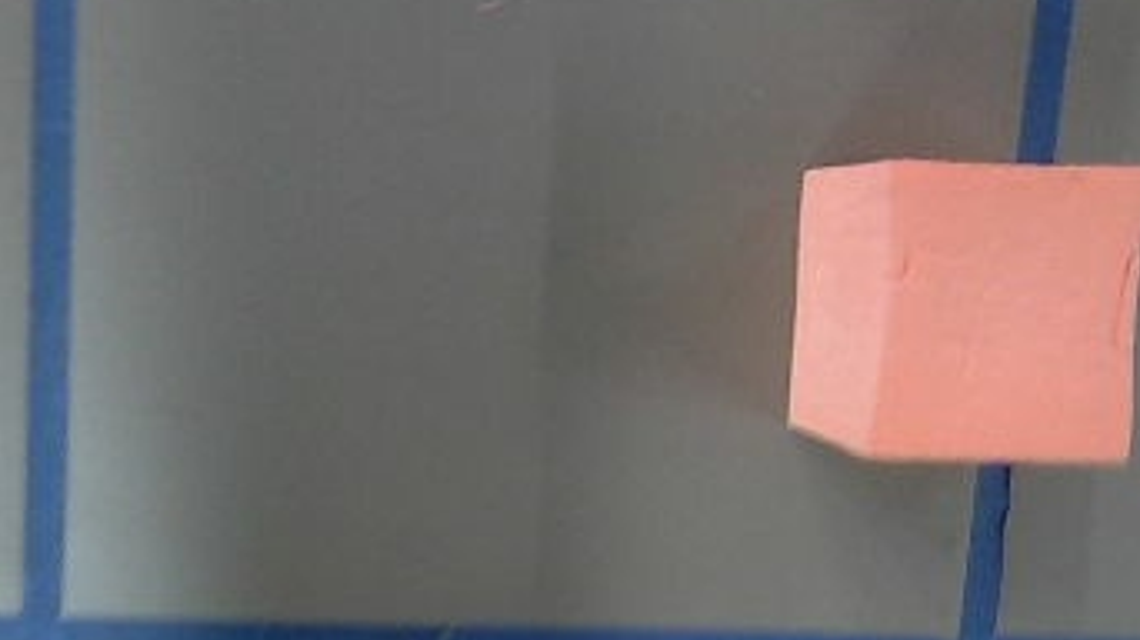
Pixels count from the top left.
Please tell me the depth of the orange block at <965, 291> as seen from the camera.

0.324 m

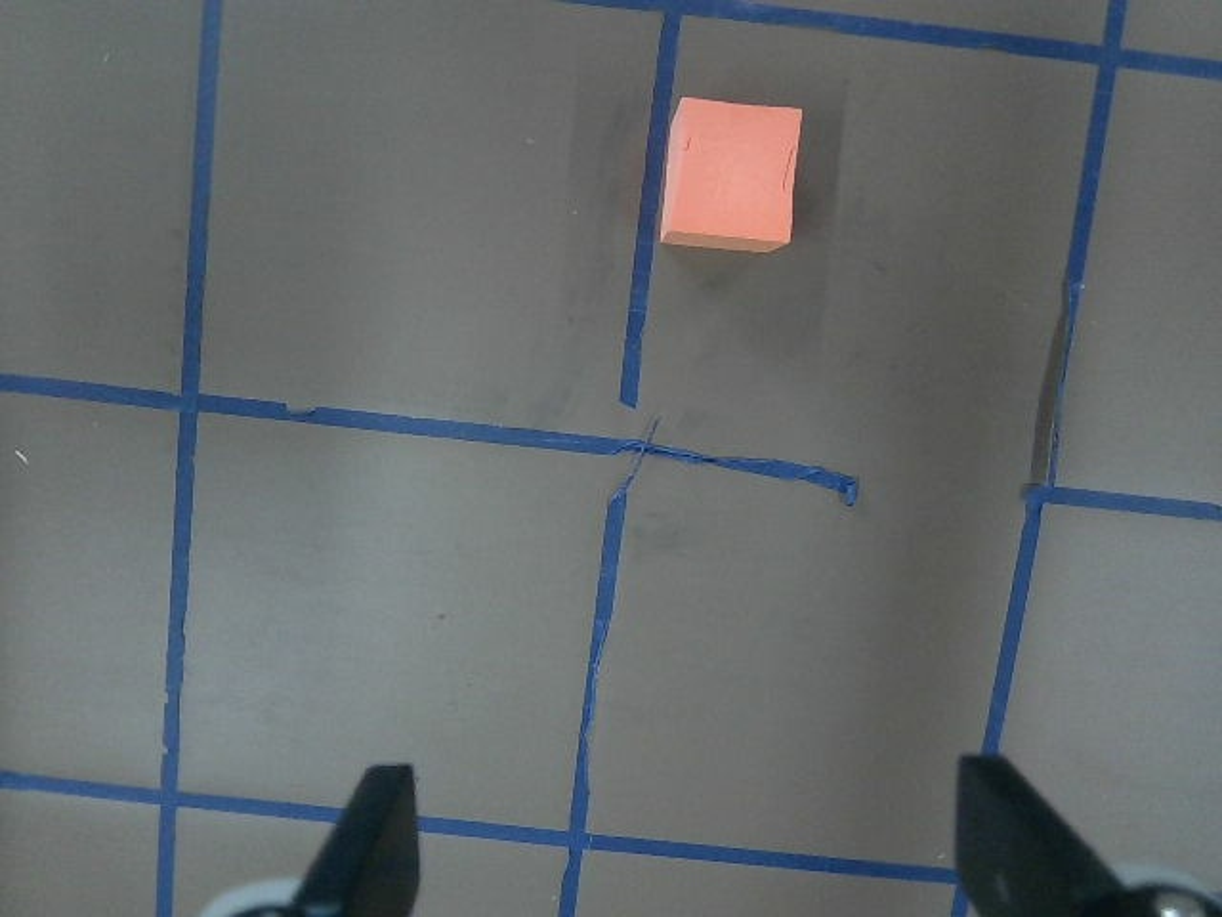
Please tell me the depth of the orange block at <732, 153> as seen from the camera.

0.424 m

